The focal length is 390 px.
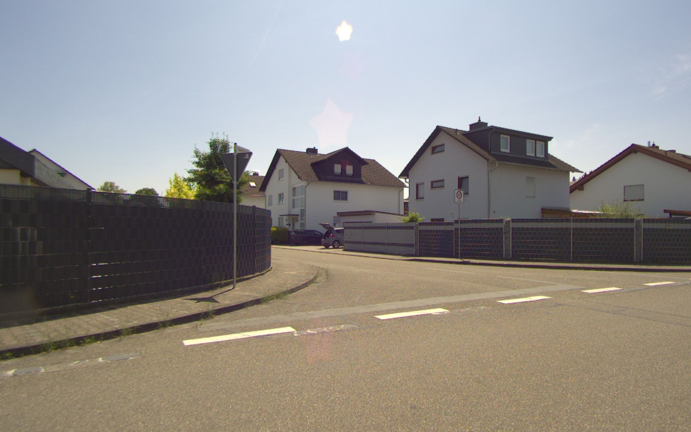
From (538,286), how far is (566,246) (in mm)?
10260

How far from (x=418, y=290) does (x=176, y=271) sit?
5051mm

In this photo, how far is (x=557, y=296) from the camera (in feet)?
25.5

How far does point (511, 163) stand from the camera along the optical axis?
1043 inches

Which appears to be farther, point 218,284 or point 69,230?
point 218,284

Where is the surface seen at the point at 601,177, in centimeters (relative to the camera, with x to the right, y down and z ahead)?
(2302, -330, 3522)

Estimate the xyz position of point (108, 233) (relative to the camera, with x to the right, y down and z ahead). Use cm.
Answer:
(-416, 29, 674)

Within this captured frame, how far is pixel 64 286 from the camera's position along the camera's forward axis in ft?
20.2

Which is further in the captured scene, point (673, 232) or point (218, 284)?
point (673, 232)

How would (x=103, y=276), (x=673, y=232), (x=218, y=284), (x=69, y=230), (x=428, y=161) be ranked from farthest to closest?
(x=428, y=161) > (x=673, y=232) > (x=218, y=284) > (x=103, y=276) > (x=69, y=230)

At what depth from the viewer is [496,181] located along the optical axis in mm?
25688

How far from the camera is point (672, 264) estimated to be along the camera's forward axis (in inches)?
598

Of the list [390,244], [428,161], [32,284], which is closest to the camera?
[32,284]

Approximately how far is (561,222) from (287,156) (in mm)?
30717

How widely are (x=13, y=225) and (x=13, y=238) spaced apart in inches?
7.4

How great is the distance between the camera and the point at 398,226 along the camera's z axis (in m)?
23.6

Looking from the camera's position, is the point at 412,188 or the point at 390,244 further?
the point at 412,188

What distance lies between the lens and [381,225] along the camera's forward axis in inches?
981

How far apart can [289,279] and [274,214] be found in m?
39.5

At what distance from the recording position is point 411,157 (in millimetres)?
31070

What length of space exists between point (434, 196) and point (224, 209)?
21982 millimetres

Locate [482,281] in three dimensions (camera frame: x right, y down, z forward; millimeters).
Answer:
(3389, 1555, 9581)

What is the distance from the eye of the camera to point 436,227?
68.8 feet
